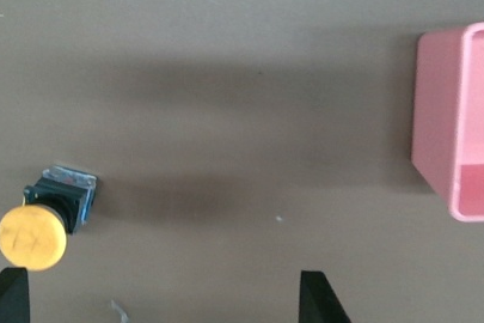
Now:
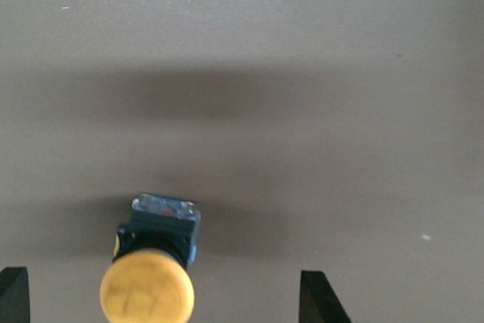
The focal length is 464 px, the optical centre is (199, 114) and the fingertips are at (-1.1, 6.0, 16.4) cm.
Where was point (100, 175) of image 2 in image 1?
[21, 147]
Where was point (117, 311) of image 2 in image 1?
[9, 247]
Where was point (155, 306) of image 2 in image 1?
[36, 245]
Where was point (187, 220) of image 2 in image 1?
[81, 188]
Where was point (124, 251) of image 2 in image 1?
[24, 206]
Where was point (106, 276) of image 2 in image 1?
[2, 220]
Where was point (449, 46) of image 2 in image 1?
[300, 67]
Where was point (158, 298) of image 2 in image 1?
[38, 239]
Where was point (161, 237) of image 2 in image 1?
[54, 198]
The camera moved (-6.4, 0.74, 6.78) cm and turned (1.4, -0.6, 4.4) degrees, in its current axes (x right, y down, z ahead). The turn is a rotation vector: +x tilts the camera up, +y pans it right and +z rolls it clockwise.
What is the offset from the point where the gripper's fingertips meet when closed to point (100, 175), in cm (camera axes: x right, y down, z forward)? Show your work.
In image 1: (21, 147)
Lens distortion: small
Corrected for the turn = (21, 147) rotated by (-1.4, 0.6, -4.4) degrees = (30, 172)
Disparity in x = 30 - 100 = -70 px
Pixels from centre = 30 - 199 = -169 px
Depth = (focal length * move right - pixels from centre * move ahead) / disparity = (464 * (-6.4) - (-169) * 6.78) / (-70) = (-2969.6 - (-1145.82)) / (-70) = -1823.78 / (-70) = 26.1 cm
Right of the camera = (x - centre x) * depth / focal length = (100 - 199) * 26.1 / 464 = -5.6 cm
Down from the camera = (y - centre y) * depth / focal length = (175 - 114) * 26.1 / 464 = 3.4 cm
From the fingertips = (right, down, depth) - fingertips = (-5.6, 3.4, 26.1) - (-1.1, 6.0, 16.4) = (-4.5, -2.6, 9.7) cm
Would the fingertips close on that exact spot? no
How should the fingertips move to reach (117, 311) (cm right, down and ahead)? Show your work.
In image 1: (9, 247)
Lens distortion: small
Corrected for the turn = (9, 247) rotated by (-1.4, 0.6, -4.4) degrees = (24, 273)
Disparity in x = 24 - 117 = -93 px
Pixels from centre = 24 - 199 = -175 px
Depth = (focal length * move right - pixels from centre * move ahead) / disparity = (464 * (-6.4) - (-175) * 6.78) / (-93) = (-2969.6 - (-1186.5)) / (-93) = -1783.1 / (-93) = 19.2 cm
Right of the camera = (x - centre x) * depth / focal length = (117 - 199) * 19.2 / 464 = -3.4 cm
Down from the camera = (y - centre y) * depth / focal length = (311 - 114) * 19.2 / 464 = 8.2 cm
From the fingertips = (right, down, depth) - fingertips = (-3.4, 8.2, 19.2) - (-1.1, 6.0, 16.4) = (-2.3, 2.2, 2.8) cm
Would the fingertips close on that exact spot? no
